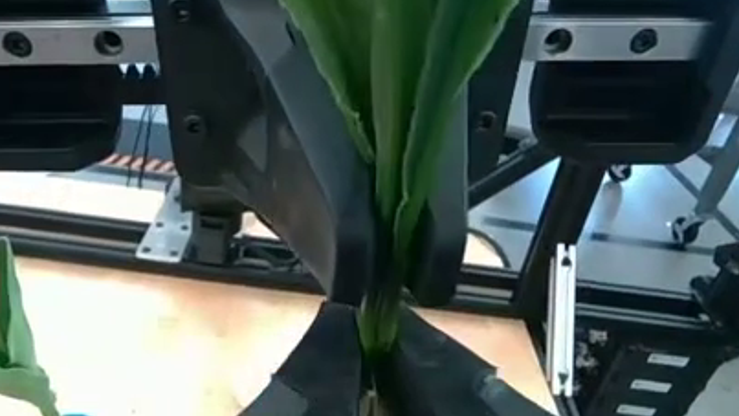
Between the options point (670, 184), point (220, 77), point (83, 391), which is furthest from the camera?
point (670, 184)

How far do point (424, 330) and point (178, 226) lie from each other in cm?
63.9

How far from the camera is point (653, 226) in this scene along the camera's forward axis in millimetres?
2869

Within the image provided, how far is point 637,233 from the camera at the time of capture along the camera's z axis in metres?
2.79

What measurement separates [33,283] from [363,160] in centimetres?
63.3

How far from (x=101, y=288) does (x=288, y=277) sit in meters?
0.20

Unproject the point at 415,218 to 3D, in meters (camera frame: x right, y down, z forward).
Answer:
(0.005, 0.001, 0.076)

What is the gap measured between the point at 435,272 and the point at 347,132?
23 mm

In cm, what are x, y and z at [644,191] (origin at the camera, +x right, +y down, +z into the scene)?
(139.7, -8.1, 320.3)

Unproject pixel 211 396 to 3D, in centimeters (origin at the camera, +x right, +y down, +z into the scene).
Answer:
(-14.1, 16.9, 51.2)

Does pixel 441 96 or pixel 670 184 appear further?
pixel 670 184

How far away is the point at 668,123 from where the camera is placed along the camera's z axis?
0.16m

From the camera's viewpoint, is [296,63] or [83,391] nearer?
[296,63]

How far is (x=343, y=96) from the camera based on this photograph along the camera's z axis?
0.273ft

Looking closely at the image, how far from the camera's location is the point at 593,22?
0.460 ft

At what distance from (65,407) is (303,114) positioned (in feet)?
1.62

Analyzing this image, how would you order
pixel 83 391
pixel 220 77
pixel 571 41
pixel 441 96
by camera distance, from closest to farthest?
pixel 441 96 < pixel 220 77 < pixel 571 41 < pixel 83 391

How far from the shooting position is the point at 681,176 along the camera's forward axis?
10.824ft

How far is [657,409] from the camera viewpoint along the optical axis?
2.539ft

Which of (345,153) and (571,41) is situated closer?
(345,153)

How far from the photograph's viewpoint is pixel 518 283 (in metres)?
0.72

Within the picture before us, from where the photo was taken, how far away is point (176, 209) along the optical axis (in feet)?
2.34

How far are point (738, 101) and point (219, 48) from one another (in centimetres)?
318.4
